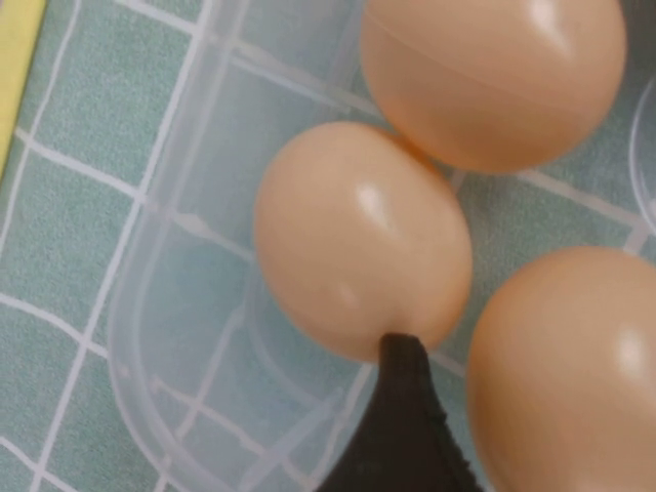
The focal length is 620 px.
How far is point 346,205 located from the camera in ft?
0.397

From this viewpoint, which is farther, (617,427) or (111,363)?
(111,363)

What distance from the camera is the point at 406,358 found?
105 mm

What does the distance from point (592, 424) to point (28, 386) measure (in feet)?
0.577

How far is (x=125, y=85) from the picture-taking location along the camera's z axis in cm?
17.9

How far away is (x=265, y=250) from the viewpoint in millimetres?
133

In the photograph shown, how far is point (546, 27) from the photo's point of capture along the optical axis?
0.333 ft

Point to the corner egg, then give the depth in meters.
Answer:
[359, 236], 0.120 meters

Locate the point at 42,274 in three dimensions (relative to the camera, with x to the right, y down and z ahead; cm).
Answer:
(-9.1, 0.7, 20.0)

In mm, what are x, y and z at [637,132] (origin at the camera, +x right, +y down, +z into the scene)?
(64, -25, 131)

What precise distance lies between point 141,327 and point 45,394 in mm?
46

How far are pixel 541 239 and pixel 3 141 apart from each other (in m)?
0.161

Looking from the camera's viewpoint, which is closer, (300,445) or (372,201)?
(372,201)

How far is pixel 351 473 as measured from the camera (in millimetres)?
67

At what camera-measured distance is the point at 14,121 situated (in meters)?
0.193

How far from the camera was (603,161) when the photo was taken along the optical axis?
0.439ft

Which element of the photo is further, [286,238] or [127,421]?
[127,421]

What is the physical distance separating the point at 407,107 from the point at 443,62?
12 millimetres
